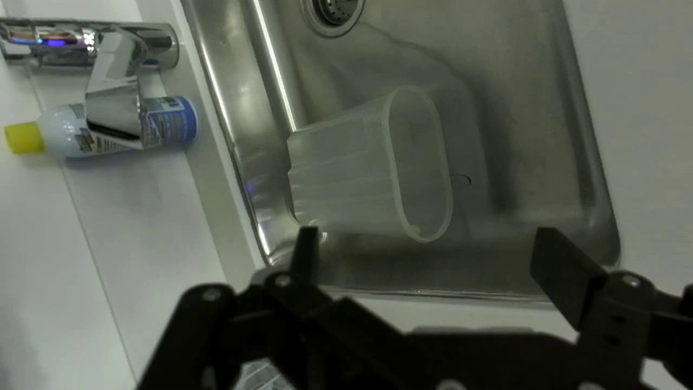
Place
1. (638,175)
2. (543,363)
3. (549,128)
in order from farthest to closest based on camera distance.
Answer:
(549,128) > (638,175) > (543,363)

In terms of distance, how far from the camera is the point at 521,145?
399 mm

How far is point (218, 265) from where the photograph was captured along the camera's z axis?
0.615 meters

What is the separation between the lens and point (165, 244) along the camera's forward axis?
0.560 m

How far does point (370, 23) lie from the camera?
487 millimetres

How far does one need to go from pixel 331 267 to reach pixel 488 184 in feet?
0.821

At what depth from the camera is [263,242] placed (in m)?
0.561

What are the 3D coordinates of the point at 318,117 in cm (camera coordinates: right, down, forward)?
(-4.8, -11.6, 58.6)

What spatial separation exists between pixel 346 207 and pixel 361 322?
0.401m

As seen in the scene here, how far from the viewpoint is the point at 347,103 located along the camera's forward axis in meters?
0.544

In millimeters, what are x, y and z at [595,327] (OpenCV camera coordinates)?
(54, 29, 88)

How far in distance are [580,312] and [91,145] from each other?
501 mm

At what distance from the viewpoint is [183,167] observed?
23.13 inches

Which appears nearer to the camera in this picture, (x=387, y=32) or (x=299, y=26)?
(x=387, y=32)

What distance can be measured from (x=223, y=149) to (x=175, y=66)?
135mm

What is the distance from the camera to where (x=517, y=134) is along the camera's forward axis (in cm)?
39.8

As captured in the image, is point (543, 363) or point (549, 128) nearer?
point (543, 363)

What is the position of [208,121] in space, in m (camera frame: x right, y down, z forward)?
(-0.191, -0.101, 0.536)

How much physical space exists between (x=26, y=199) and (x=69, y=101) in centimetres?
12.7

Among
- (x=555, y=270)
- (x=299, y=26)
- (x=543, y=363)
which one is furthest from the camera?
(x=299, y=26)

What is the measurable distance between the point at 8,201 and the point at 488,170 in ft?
1.726

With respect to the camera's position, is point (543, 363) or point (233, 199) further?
point (233, 199)

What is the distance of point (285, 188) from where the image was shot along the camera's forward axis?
587mm
